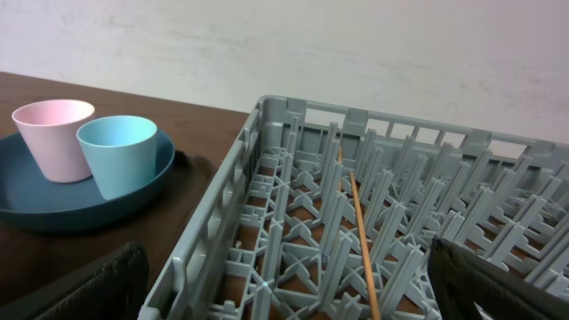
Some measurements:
How much does the wrist need to advance for the fingertips to be even with the grey rack at pixel (459, 194)?
0.299 meters.
How far forward is the light blue cup at pixel (127, 156), measured from the fingertips along where the gripper points?
0.189 meters.
